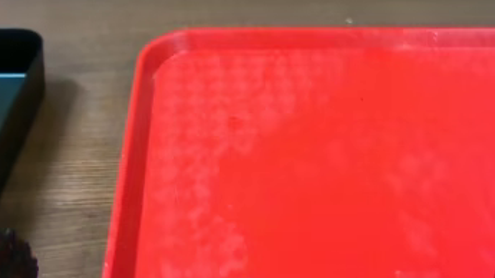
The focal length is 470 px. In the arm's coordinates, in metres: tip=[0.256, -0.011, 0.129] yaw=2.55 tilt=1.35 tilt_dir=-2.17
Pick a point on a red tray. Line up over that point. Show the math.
Red tray: at (343, 154)
Going straight down, the gripper lands: below the image
Offset right in the image ≈ 0.061 m
Offset up in the image ≈ 0.170 m
Image right, in the arm's axes = (cos(yaw), sin(yaw)) = (cos(2.55), sin(2.55)) = (-0.830, 0.558)
Image up, in the arm's axes = (-sin(yaw), cos(yaw)) = (-0.558, -0.830)
Move = offset right * image right + offset up * image up = 0.061 * (-0.830, 0.558) + 0.170 * (-0.558, -0.830) = (-0.145, -0.107) m
Target = tip + move = (0.256, -0.011) + (-0.145, -0.107) = (0.111, -0.118) m
Distance to move = sqrt((-0.145)^2 + (-0.107)^2) = 0.180 m
Lined up already (within 0.02 m)? 0.180 >= 0.02, so no
